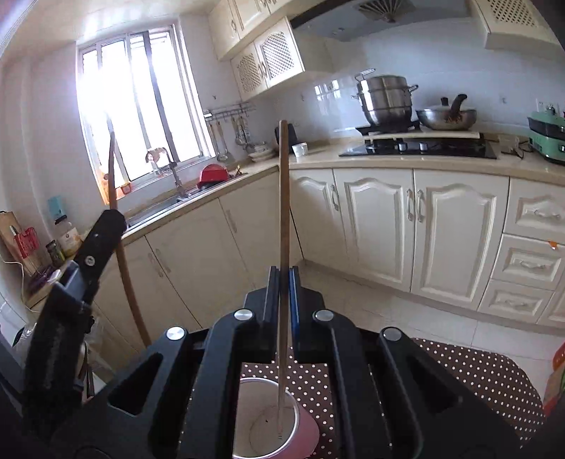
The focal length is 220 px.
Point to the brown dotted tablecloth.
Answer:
[474, 375]

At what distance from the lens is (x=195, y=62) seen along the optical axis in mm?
1238

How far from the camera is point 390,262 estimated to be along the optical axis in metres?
0.991

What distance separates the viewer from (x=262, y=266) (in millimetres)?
1324

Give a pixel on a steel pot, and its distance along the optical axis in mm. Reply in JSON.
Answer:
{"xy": [386, 100], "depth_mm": 794}

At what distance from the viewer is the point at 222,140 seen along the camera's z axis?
5.114 ft

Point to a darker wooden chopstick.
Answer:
(283, 198)

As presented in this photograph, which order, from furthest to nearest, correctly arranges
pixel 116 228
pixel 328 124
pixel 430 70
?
1. pixel 328 124
2. pixel 430 70
3. pixel 116 228

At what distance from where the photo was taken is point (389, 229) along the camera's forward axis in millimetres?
910

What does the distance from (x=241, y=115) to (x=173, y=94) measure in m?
0.601

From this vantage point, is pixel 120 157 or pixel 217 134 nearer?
pixel 120 157

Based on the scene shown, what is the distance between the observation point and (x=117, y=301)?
785mm

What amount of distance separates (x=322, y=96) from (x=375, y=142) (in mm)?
705

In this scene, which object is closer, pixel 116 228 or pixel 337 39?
pixel 116 228

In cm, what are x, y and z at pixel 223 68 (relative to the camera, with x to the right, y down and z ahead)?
(-49.4, -131.9, 139.7)

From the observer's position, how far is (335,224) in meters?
1.162

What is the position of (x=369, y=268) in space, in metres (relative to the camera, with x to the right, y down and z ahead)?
(0.475, 0.219, 1.127)

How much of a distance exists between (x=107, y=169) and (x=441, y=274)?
2.027 meters

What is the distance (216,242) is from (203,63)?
1.418 meters

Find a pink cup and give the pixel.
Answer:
(272, 421)

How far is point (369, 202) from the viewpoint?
3.049ft
